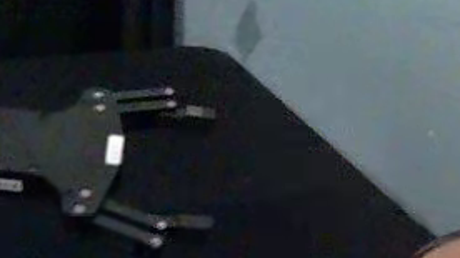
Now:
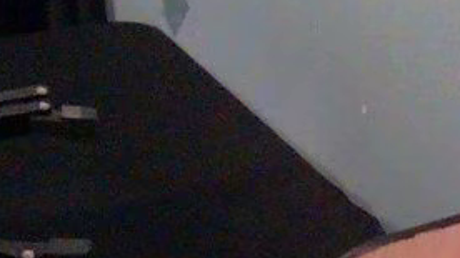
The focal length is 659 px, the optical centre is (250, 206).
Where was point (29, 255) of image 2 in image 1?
[161, 225]
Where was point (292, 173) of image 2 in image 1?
[357, 189]
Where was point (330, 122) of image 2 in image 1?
[396, 144]
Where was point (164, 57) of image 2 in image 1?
[235, 80]
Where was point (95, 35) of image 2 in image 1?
[172, 57]
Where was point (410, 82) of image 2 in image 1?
out of view
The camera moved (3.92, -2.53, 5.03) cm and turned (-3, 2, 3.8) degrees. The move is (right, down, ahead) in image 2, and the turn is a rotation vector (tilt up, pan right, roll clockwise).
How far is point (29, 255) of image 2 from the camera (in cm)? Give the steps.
In image 1: (161, 225)
Lens distortion: small
Without the rotation = (161, 225) rotated by (3, -2, -3.8) degrees = (138, 197)
Parallax in x = 138 − 29 = 109 px
Pixels from centre = 138 − 250 = -112 px
Depth = (focal length × move right − pixels from centre × move ahead) ÷ parallax = (659 × 3.92 − (-112) × 5.03) ÷ 109 = (2583.28 − (-563.36)) ÷ 109 = 3146.64 ÷ 109 = 28.9 cm
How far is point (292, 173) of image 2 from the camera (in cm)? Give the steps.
In image 1: (357, 189)
Lens distortion: small
Without the rotation = (357, 189) rotated by (3, -2, -3.8) degrees = (331, 148)
Parallax in x = 331 − 292 = 39 px
Pixels from centre = 331 − 250 = 81 px
Depth = (focal length × move right − pixels from centre × move ahead) ÷ parallax = (659 × 3.92 − 81 × 5.03) ÷ 39 = (2583.28 − 407.43) ÷ 39 = 2175.85 ÷ 39 = 55.8 cm
